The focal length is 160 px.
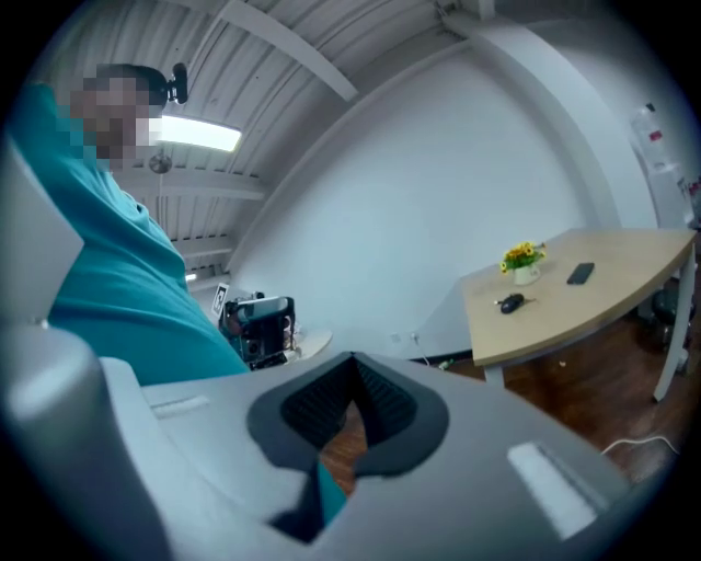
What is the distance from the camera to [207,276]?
3.92m

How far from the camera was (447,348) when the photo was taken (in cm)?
129.4

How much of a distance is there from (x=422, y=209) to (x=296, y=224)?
4.932 ft

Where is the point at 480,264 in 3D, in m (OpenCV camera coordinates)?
(0.965, -0.093, 1.043)

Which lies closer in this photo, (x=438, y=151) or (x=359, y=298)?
(x=438, y=151)

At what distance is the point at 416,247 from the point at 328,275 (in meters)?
1.02

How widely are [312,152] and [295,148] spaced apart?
31.6cm

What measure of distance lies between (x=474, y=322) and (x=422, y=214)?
0.97 metres

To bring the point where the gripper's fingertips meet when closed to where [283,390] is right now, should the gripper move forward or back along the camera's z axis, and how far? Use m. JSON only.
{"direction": "back", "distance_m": 0.047}

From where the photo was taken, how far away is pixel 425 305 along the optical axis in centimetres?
134.7

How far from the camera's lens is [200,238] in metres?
2.68

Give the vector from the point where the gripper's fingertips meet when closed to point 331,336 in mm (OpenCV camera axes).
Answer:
(-134, 392, 1076)

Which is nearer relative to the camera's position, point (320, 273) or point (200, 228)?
point (320, 273)

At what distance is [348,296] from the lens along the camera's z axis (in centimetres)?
178.8

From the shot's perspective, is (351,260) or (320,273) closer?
(351,260)

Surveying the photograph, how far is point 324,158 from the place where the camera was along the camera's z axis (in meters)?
1.57

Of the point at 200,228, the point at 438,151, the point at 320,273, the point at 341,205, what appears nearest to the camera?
the point at 438,151

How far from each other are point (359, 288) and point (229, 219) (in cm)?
292.6

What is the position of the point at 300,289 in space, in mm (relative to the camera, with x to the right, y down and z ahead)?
(-686, 176, 2225)

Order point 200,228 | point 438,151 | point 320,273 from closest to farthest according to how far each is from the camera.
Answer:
1. point 438,151
2. point 320,273
3. point 200,228

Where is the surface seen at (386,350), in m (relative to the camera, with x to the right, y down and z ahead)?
(0.383, 0.783, 1.667)

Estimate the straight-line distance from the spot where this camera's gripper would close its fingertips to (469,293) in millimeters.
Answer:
933

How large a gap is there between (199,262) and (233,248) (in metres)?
1.54

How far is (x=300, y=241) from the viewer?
6.652 ft

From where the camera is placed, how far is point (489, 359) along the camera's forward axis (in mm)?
317

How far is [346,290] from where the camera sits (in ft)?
5.86

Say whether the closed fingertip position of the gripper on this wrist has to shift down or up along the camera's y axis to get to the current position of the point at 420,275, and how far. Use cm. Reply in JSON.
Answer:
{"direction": "up", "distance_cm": 6.6}
